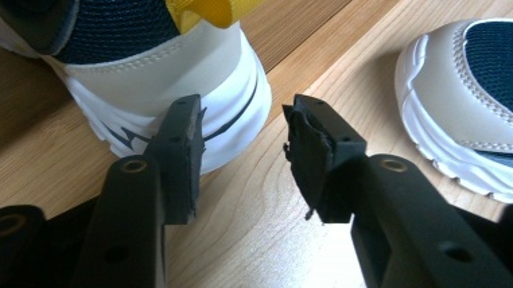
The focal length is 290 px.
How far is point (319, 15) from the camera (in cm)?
18.4
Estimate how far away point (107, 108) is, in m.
0.11
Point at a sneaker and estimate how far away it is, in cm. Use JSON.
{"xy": [454, 67], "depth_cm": 12.8}
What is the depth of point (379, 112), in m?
0.17
